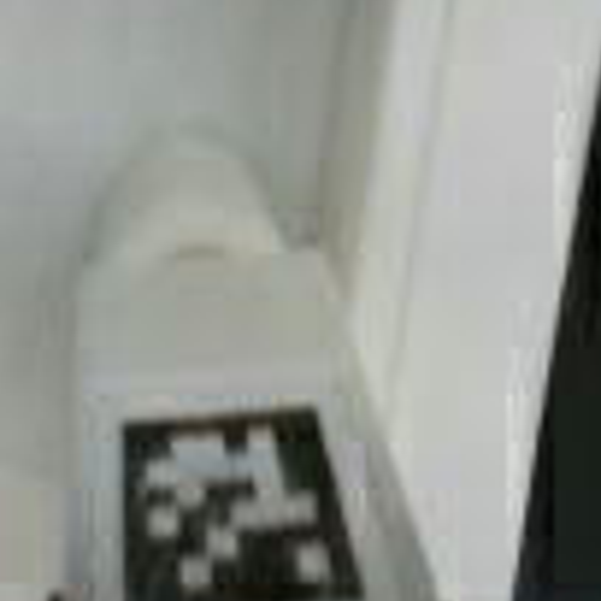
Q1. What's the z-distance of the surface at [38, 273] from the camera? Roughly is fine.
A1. 14 centimetres

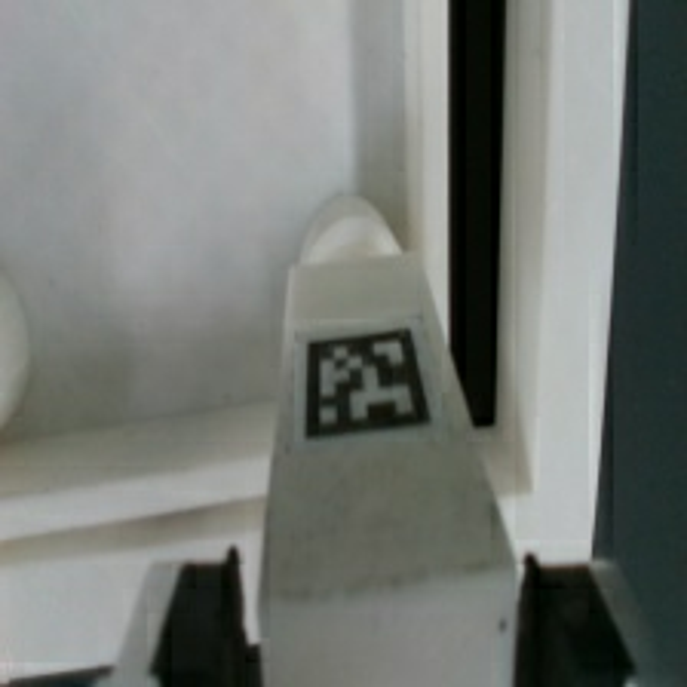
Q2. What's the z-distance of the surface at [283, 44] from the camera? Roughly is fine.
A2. 14 centimetres

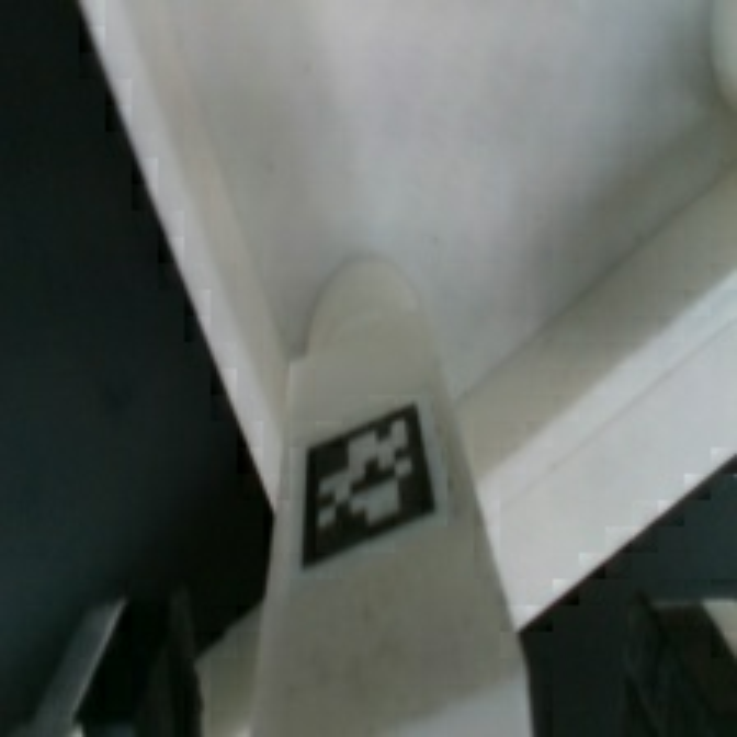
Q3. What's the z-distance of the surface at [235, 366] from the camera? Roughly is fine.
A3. 11 centimetres

